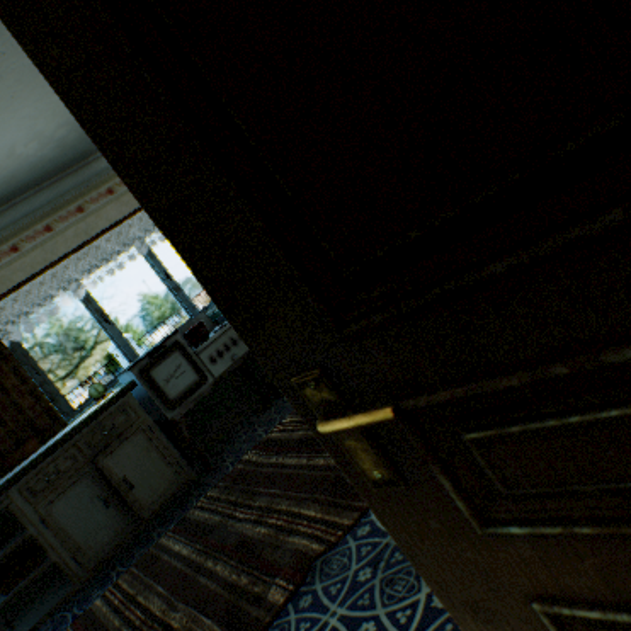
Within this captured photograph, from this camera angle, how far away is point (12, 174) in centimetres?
451

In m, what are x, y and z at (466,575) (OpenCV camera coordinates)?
(0.24, 0.43, 0.92)

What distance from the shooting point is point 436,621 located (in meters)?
1.91

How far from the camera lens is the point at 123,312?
72.0 m

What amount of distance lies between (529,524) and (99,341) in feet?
250

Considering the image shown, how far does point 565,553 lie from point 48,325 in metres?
75.9

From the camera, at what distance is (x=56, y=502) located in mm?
4089

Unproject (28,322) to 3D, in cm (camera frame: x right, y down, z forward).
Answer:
(-3790, 84, 6619)

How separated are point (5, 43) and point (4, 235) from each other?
2.48m

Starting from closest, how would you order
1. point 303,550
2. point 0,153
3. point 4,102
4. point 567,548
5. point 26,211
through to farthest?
point 567,548 < point 303,550 < point 4,102 < point 0,153 < point 26,211

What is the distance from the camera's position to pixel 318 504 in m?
3.07

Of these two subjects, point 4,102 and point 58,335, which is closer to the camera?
point 4,102

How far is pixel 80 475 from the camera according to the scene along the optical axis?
4.23m

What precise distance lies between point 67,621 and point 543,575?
4195 mm

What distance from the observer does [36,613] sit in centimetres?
399

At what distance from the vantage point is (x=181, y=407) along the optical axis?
4.91 meters

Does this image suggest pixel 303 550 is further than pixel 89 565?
No

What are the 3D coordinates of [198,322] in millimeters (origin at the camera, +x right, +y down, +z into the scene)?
(-1309, 80, 5770)

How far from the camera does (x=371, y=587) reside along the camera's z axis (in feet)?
7.37

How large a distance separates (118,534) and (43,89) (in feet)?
11.6

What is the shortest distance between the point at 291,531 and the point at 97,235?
3.82 m

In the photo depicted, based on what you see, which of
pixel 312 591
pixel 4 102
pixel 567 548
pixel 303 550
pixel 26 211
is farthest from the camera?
pixel 26 211
